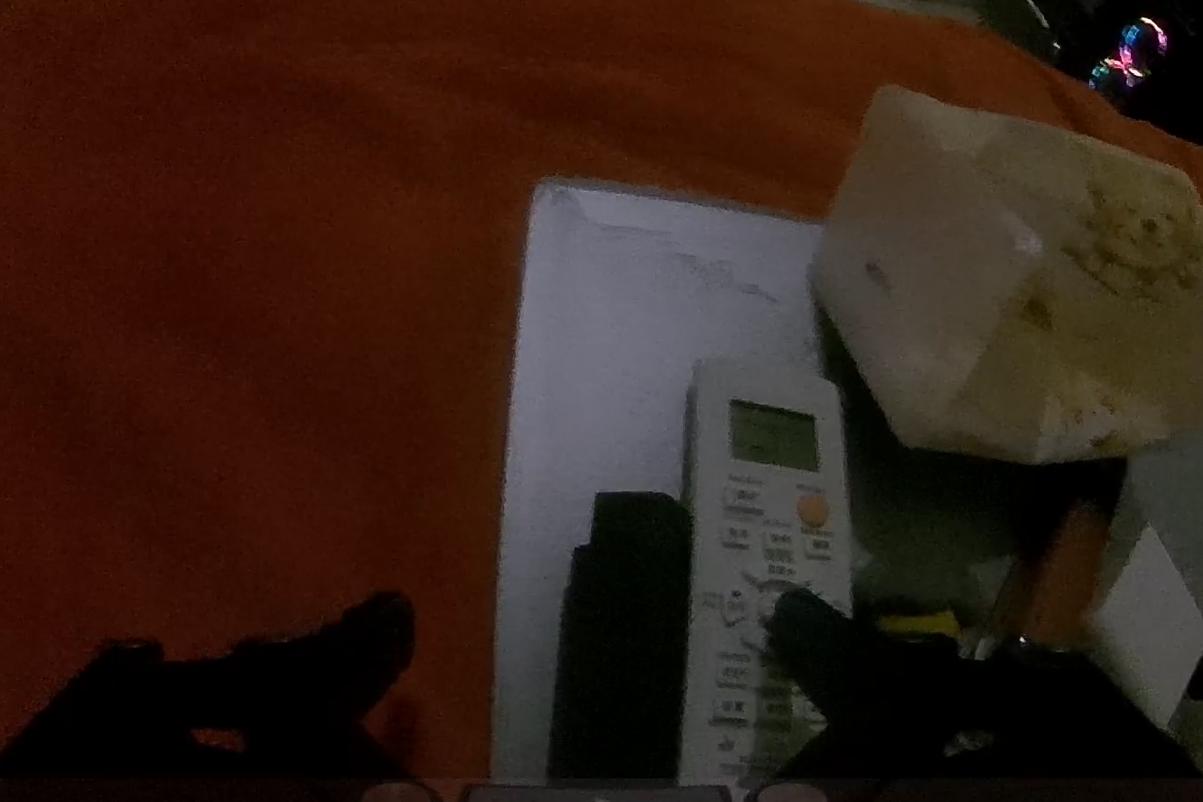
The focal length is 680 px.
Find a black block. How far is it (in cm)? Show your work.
Pixel: (623, 630)
Edge pixels: (561, 632), (686, 643)
Size in pixels = sqrt((686 - 561)^2 + (643 - 632)^2) = 125 px
Real size ≈ 3.0 cm
Depth = focal length * real size / size in pixels = 680 * 3.0 / 125 = 16.3 cm
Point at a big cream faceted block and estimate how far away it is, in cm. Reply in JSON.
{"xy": [1027, 288], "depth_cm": 14.0}
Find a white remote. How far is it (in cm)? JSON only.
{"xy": [769, 523], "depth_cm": 17.1}
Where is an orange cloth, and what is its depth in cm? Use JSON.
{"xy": [195, 268], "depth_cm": 23.0}
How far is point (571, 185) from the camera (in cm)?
21.8
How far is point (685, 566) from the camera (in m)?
0.162
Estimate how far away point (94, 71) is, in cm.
26.6
